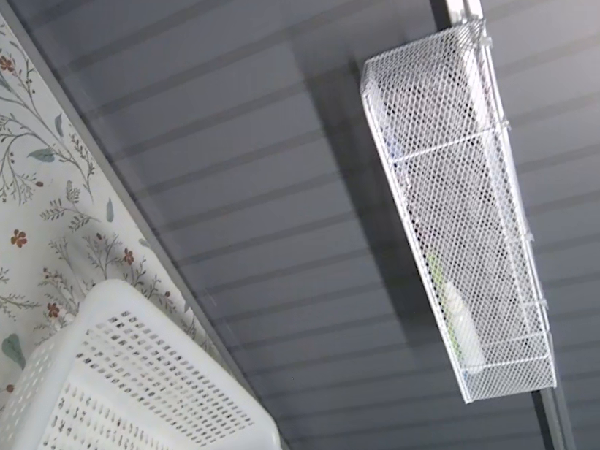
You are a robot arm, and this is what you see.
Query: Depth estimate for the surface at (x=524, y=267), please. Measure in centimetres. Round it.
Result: About 50 centimetres from the camera.
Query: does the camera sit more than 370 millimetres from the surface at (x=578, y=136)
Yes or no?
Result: yes
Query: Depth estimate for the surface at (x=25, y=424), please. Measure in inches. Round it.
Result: The camera is 14 inches from the surface at (x=25, y=424).
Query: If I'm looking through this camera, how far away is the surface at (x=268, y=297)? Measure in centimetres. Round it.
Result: 74 centimetres.
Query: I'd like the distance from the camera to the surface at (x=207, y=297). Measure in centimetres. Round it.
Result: 76 centimetres or so.
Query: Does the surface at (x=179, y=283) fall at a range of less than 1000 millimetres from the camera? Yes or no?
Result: yes
